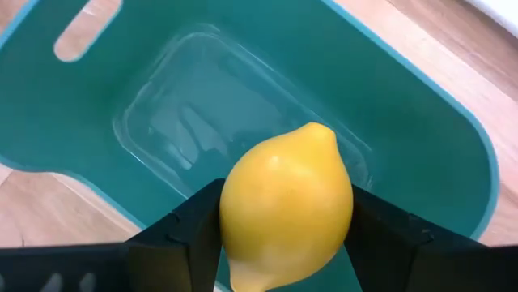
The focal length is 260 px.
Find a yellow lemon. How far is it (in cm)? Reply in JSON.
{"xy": [286, 203], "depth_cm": 6.5}
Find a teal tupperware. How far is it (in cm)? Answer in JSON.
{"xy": [204, 75], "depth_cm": 13.6}
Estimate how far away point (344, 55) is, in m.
0.094
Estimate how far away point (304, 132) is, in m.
0.077
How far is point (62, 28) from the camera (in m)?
0.087
